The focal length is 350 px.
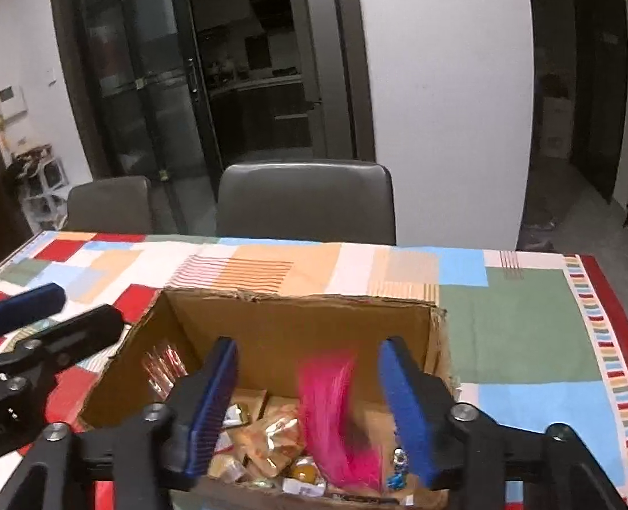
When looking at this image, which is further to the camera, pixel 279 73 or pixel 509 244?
pixel 279 73

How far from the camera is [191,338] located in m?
0.32

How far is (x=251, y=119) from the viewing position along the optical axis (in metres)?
3.39

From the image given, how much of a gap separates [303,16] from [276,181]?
1.03 meters

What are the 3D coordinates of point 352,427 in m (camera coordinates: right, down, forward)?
(0.037, 0.166, 0.309)

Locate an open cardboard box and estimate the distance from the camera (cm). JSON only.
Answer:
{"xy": [281, 313], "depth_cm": 27.5}

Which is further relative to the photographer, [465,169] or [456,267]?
[465,169]

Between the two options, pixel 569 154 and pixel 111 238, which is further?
pixel 569 154

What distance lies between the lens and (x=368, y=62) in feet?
3.57

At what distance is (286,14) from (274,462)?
381.4cm

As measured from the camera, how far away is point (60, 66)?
4.410 feet

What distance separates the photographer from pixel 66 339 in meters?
0.11

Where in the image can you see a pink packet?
[333, 411]

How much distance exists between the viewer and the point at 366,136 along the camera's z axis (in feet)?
4.11

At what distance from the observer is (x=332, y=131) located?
1.47 metres

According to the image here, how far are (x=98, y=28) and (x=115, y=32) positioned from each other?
0.14 meters

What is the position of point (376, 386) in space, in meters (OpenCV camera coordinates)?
(0.058, 0.122, 0.309)

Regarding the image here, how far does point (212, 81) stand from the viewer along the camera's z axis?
3261 millimetres

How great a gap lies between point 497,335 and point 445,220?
1.05m
